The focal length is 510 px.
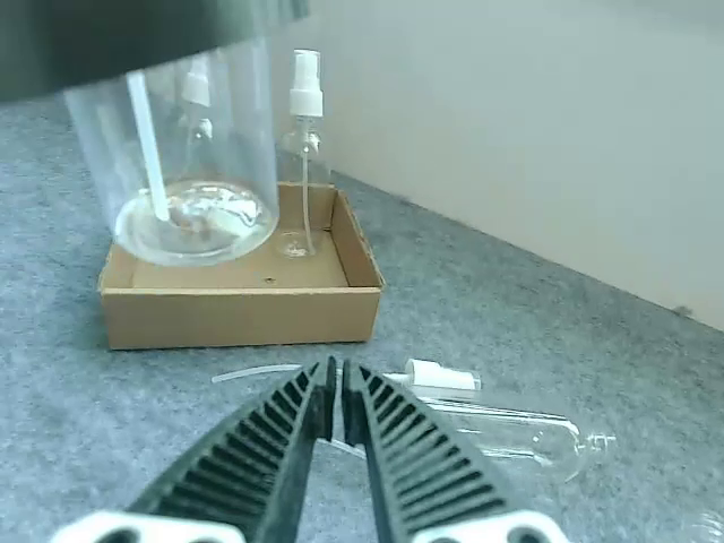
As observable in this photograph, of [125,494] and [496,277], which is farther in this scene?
[496,277]

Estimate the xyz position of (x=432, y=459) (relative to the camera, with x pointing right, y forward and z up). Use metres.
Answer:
(0.011, 0.092, -0.034)

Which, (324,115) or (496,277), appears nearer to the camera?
(496,277)

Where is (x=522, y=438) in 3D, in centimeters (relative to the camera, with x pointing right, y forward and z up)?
(8.1, 28.0, -9.1)

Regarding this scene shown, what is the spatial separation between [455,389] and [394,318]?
78mm

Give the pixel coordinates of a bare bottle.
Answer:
[509, 436]

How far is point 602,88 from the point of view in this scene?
15.39 inches

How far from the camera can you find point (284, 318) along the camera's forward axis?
0.294 meters

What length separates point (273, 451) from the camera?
9.6 cm

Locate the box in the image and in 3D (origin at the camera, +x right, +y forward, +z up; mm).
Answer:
(243, 310), at (-73, 284, -21)

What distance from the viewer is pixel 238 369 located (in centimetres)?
28.7

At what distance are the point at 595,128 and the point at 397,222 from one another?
18.1 cm

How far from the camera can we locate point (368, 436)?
103 mm

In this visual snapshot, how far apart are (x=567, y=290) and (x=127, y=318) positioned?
12.86 inches

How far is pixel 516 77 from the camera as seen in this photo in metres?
0.420

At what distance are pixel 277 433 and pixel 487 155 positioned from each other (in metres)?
0.402

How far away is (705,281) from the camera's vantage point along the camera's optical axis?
0.405m

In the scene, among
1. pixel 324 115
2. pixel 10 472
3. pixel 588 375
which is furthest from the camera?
pixel 324 115

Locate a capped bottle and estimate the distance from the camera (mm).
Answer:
(303, 146), 347 mm

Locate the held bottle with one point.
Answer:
(181,146)

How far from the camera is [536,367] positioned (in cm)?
33.3
